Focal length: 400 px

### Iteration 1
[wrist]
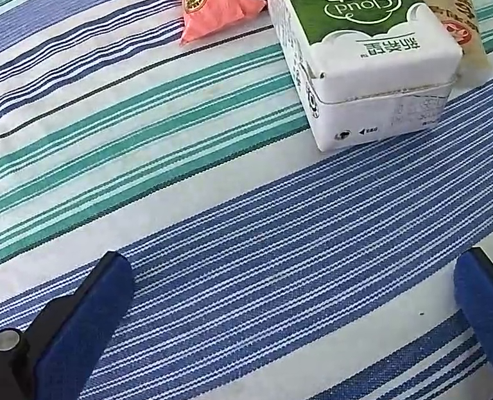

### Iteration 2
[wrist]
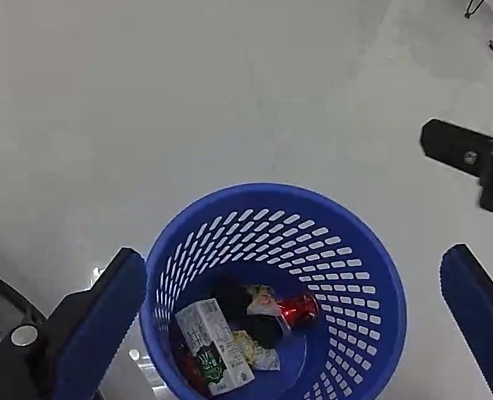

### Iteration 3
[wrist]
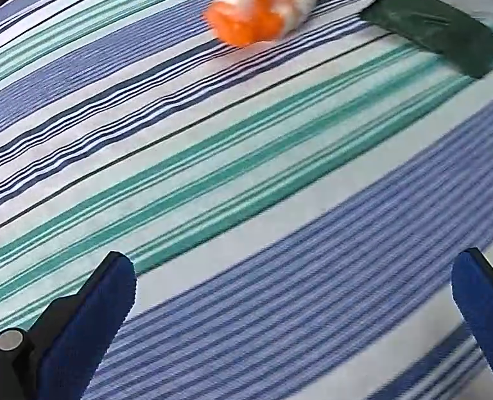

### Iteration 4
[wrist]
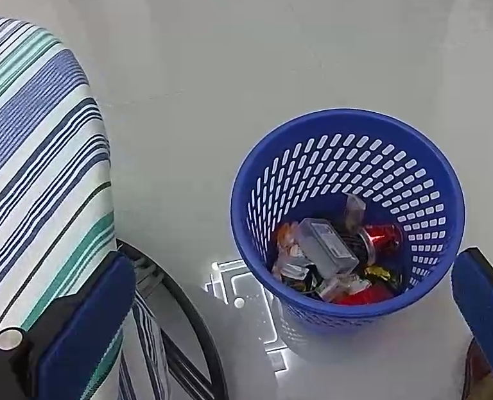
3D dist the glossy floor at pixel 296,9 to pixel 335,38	181 millimetres.
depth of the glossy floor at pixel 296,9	1027 millimetres.
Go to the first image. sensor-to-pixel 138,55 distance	170 millimetres.
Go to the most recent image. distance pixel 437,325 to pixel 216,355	344 millimetres.
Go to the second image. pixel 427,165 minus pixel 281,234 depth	352 millimetres.
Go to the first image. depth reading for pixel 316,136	131 millimetres.
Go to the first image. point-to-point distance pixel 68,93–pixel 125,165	56 millimetres.
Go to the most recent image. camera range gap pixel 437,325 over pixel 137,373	358 millimetres.
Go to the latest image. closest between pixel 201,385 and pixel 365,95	Pixel 201,385.
